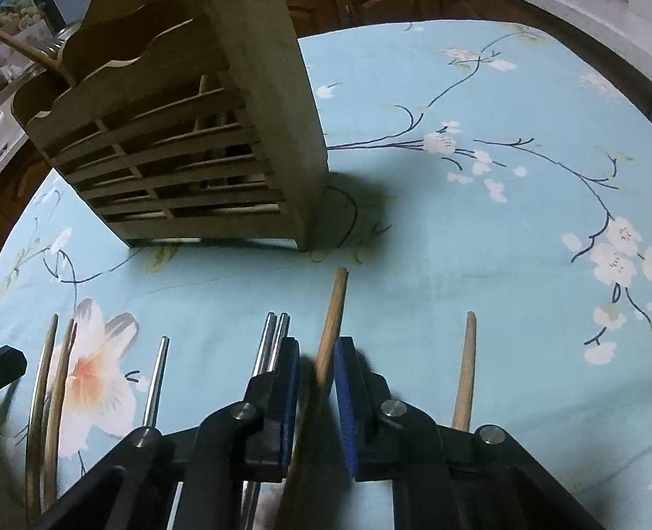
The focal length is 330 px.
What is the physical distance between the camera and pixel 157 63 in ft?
0.28

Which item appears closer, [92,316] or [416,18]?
[92,316]

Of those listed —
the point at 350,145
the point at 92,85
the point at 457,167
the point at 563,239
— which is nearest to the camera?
the point at 92,85

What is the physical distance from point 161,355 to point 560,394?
0.591ft

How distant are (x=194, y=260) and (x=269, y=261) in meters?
0.05

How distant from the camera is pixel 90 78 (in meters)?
0.09

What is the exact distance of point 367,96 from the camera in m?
0.23

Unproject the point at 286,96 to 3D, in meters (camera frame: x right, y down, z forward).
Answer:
(-0.016, -0.070, 0.124)

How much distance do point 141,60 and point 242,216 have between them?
3.43 inches

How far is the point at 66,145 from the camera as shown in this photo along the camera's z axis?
123 mm

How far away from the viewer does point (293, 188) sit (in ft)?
0.46

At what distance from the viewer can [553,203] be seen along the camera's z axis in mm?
141

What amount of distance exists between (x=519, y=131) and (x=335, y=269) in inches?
6.15

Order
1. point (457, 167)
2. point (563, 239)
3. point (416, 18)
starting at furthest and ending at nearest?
point (416, 18)
point (457, 167)
point (563, 239)

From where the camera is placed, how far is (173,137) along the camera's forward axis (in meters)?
0.12

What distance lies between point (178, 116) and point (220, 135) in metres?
0.02

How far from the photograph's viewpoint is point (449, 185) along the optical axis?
6.45 inches

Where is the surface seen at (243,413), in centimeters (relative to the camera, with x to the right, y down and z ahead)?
(-2.0, 3.7, 7.3)

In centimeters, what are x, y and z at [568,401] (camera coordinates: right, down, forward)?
(9.3, 5.2, 9.1)

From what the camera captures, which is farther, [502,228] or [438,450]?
[502,228]

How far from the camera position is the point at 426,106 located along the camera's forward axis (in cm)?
21.2

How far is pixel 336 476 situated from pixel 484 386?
63mm

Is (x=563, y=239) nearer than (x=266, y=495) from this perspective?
No
